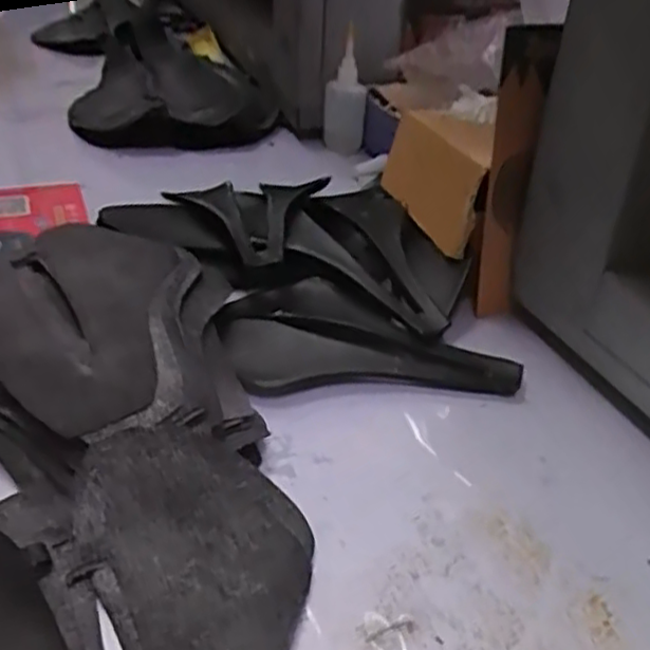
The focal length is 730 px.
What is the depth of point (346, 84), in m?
0.817
